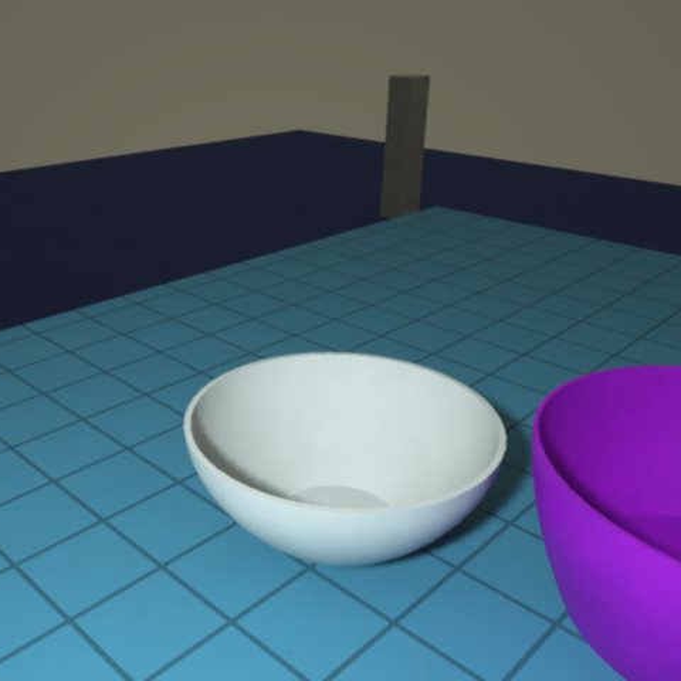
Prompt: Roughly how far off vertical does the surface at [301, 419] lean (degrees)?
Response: 36°

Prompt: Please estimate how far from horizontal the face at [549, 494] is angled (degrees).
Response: 83°

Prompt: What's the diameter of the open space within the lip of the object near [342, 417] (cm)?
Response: 16 cm

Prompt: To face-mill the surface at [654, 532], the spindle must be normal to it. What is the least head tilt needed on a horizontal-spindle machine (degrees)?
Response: 90°

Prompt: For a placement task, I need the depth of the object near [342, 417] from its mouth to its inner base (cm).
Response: 7 cm

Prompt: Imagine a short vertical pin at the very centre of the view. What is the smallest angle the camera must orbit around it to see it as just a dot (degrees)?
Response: 67°

